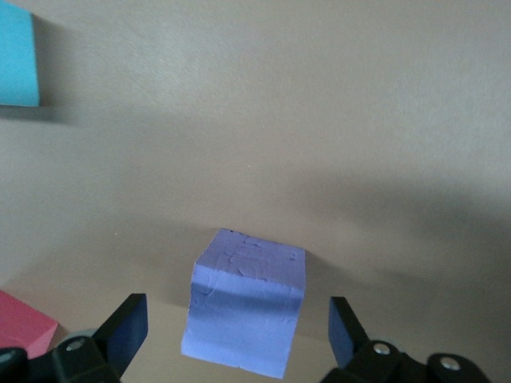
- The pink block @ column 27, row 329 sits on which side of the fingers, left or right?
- left
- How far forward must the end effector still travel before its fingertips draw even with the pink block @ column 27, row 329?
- 8 cm
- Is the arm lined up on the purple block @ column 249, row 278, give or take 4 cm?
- yes
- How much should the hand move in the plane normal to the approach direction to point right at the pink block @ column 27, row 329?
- left by 17 cm, then down by 5 cm
